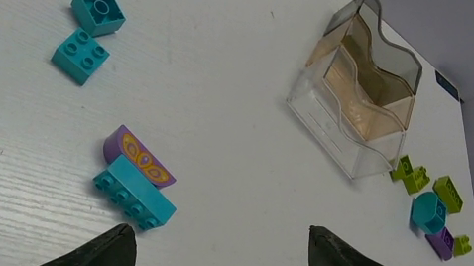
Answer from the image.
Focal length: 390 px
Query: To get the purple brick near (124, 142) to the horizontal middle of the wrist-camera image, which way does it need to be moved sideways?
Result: right
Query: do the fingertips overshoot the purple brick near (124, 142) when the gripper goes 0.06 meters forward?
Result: No
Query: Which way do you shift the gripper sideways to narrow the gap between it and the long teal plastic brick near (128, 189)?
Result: left
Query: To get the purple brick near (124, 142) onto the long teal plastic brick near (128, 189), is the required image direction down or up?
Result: down
